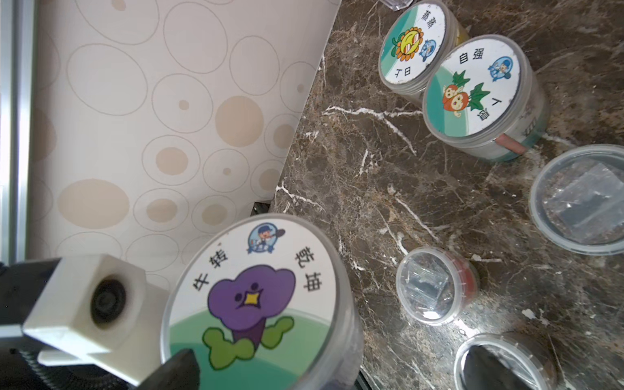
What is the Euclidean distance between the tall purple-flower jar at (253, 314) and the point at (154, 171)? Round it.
The estimated distance from the point at (154, 171) to the tall purple-flower jar at (253, 314) is 54 cm.

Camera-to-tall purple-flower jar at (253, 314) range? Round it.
The estimated depth of the tall purple-flower jar at (253, 314) from the camera is 13 cm.

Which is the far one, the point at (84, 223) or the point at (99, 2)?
Between the point at (84, 223) and the point at (99, 2), the one lying at greater depth is the point at (84, 223).

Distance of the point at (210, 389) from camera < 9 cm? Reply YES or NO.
NO

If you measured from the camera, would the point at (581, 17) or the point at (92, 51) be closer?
When the point at (581, 17) and the point at (92, 51) are compared by distance to the camera, the closer is the point at (581, 17).

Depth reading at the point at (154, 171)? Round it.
The point at (154, 171) appears at a camera distance of 58 cm.

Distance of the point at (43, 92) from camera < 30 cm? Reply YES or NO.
NO

